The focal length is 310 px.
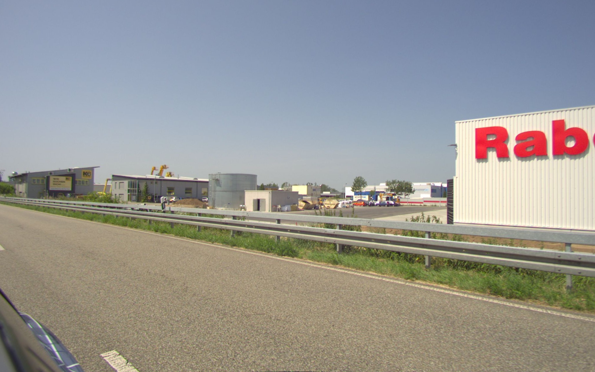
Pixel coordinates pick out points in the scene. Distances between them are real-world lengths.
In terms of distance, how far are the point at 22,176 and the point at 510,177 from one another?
3565 inches

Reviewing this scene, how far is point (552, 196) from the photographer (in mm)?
19729

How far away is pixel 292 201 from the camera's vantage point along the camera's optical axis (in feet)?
207

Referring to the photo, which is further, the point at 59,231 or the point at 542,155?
the point at 542,155

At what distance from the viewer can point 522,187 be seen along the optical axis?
67.8ft

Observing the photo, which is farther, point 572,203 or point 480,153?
point 480,153

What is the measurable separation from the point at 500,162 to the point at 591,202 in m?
5.24

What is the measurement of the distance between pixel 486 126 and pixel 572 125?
457 cm

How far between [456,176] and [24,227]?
25.9 meters

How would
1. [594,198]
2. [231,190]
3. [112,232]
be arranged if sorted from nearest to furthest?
[112,232], [594,198], [231,190]

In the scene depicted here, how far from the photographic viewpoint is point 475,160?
2239cm

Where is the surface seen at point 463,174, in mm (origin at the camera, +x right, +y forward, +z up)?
(12568, 22829, 788)

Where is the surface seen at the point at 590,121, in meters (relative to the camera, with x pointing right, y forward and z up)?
(18.08, 18.77, 3.74)

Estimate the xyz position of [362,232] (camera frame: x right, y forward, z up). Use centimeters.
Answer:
(186, 829, -125)

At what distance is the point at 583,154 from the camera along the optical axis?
18.9 m

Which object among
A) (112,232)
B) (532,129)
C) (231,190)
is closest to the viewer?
(112,232)

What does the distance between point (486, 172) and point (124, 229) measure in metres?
22.8

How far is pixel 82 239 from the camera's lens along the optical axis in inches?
390

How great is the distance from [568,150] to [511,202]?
4.35 metres

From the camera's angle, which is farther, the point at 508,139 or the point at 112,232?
the point at 508,139

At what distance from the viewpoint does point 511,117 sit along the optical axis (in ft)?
69.4

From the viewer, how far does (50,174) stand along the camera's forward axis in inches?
2705

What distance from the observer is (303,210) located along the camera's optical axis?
6805cm
